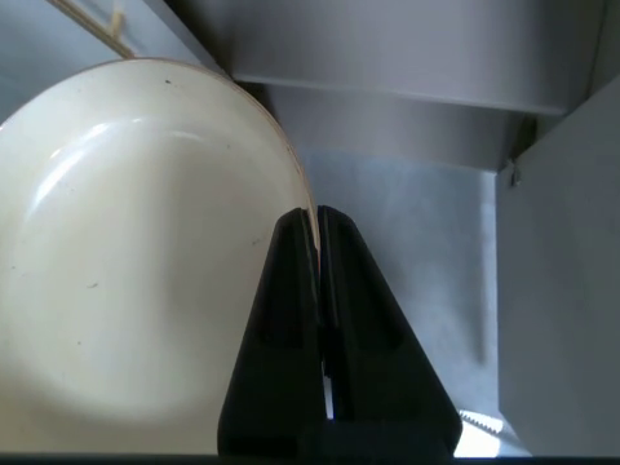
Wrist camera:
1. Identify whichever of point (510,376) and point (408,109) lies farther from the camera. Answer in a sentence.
Point (408,109) is the more distant one.
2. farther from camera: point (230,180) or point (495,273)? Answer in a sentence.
The more distant is point (495,273).
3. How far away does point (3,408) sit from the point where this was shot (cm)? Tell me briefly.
14.5 centimetres from the camera.
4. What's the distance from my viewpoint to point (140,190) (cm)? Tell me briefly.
About 16.7 centimetres from the camera.
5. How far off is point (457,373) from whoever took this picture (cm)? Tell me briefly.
About 84.5 centimetres.
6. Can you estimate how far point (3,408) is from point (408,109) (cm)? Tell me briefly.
Around 71.5 centimetres, point to point.
